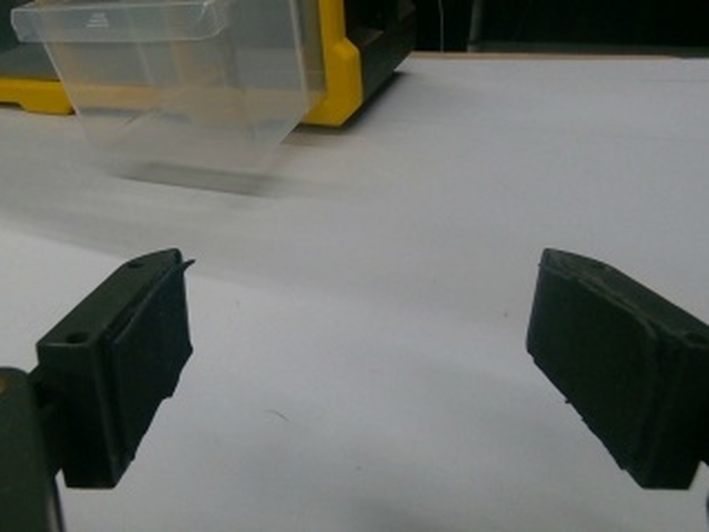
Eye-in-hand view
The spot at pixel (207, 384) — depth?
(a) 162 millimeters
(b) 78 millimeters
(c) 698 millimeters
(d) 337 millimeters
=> a
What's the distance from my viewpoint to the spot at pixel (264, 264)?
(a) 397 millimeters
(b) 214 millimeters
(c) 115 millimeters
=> b
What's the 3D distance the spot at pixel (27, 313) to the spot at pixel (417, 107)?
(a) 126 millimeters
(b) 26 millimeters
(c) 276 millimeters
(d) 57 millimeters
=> c
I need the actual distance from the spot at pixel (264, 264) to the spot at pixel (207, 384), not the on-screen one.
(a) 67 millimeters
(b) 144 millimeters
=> a
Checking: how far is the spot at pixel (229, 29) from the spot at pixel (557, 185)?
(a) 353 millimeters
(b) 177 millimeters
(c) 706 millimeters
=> b
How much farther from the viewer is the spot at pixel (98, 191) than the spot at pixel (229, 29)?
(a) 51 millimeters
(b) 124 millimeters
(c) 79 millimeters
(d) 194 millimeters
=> c
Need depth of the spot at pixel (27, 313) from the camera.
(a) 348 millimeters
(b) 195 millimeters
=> b
